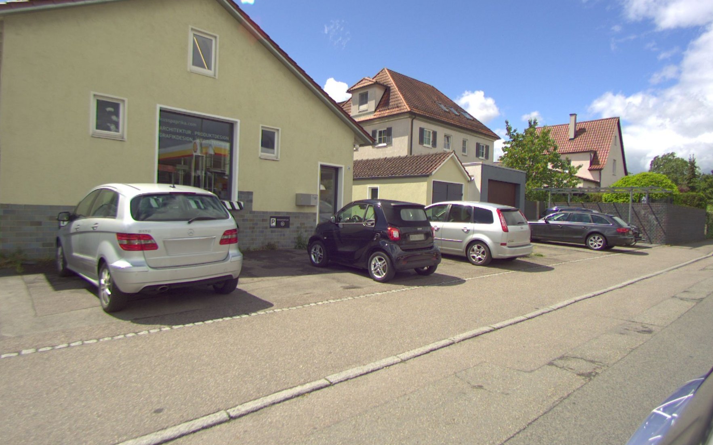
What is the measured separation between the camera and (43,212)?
774cm

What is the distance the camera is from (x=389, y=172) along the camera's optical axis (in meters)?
17.8

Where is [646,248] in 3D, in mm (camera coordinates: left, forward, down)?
(-11667, 16575, 1000)

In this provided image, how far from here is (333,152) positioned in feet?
41.9

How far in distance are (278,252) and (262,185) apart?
188cm

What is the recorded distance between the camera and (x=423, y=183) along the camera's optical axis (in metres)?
16.3

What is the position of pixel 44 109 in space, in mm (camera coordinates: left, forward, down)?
(6168, 7674, -2147)

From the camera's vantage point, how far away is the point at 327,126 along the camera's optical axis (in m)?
12.6

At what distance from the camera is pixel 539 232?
17193 millimetres

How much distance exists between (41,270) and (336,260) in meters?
5.53

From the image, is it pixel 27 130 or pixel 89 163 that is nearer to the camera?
pixel 27 130

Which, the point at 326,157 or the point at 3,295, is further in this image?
the point at 326,157

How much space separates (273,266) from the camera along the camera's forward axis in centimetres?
861

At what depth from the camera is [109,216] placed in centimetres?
518

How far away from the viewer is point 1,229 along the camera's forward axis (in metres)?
7.34

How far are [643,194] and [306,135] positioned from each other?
862 inches

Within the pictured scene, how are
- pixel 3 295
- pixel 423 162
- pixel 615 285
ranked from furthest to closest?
1. pixel 423 162
2. pixel 615 285
3. pixel 3 295

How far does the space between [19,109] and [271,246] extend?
6228 millimetres

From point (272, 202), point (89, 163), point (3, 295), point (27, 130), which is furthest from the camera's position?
point (272, 202)

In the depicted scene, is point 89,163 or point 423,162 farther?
point 423,162

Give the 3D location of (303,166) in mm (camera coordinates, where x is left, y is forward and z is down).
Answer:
(1590, 12036, -1637)

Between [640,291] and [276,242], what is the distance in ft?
28.3

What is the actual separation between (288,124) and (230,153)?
6.36ft
